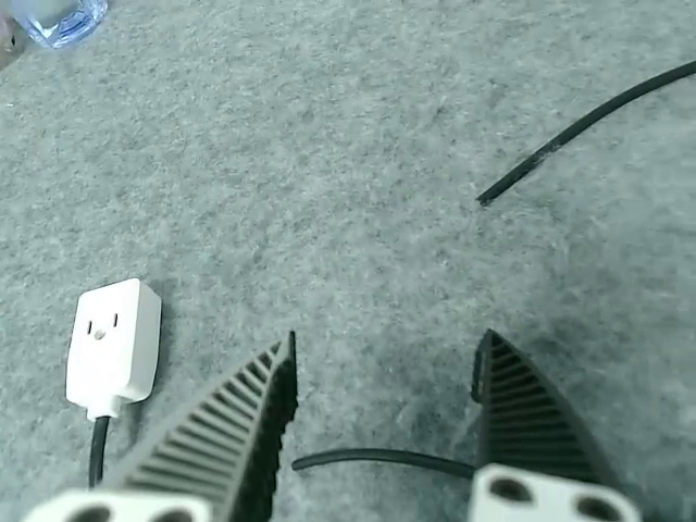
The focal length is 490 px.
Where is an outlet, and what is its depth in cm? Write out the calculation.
Position in the image: (114, 345)
Endpoints: (106, 413), (121, 282)
Size in the image = sqrt((121 - 106)^2 + (413 - 282)^2) = 132 px
Real size ≈ 4.7 cm
Distance from the camera = focal length * real size / size in the image = 490 * 4.7 / 132 = 17.4 cm
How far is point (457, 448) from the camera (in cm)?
15.2
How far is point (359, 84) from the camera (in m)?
0.227
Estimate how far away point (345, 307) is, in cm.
18.2
